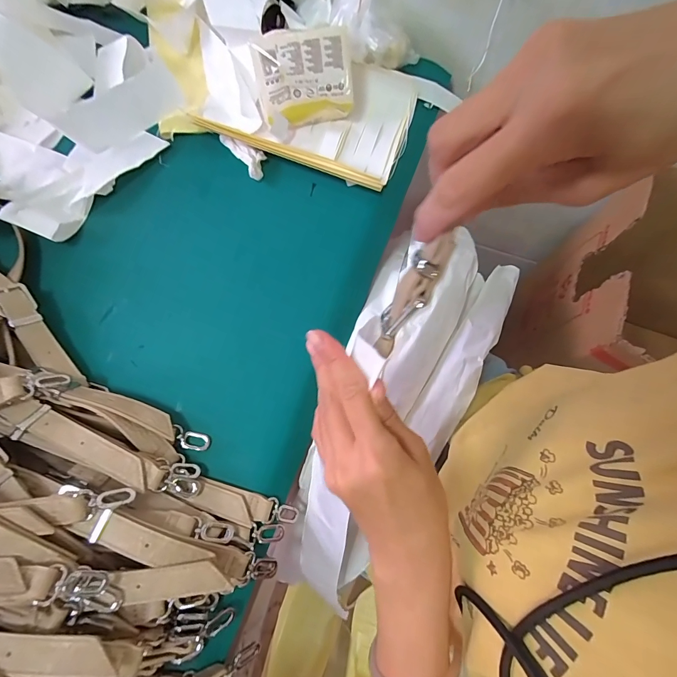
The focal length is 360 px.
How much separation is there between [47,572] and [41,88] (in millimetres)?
599

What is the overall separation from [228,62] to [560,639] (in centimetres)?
68.7

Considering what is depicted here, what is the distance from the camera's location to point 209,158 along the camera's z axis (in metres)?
0.495

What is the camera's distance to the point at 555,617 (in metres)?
0.178

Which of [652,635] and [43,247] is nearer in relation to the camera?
[652,635]

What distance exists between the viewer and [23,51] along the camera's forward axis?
1.519ft

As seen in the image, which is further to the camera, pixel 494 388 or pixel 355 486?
pixel 494 388

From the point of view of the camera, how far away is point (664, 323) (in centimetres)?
89.3

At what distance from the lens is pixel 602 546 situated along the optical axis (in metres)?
0.174

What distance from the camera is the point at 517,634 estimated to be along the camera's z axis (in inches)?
7.41

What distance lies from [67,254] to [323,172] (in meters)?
0.341

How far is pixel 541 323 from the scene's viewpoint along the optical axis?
683 millimetres

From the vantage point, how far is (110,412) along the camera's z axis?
0.345 meters

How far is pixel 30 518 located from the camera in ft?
0.920

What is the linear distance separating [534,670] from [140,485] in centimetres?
31.6

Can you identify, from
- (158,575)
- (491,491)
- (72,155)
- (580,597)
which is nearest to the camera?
(580,597)

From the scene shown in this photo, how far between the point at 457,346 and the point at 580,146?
1.052 feet

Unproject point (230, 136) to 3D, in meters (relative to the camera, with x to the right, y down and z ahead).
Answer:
(-0.148, -0.275, 0.487)

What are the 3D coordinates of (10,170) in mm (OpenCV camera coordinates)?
(-437, -224, 475)

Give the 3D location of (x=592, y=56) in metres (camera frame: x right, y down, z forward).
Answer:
(0.085, -0.095, 0.120)

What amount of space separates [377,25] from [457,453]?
564 millimetres

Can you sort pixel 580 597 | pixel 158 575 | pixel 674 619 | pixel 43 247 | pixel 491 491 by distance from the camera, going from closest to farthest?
1. pixel 674 619
2. pixel 580 597
3. pixel 491 491
4. pixel 158 575
5. pixel 43 247
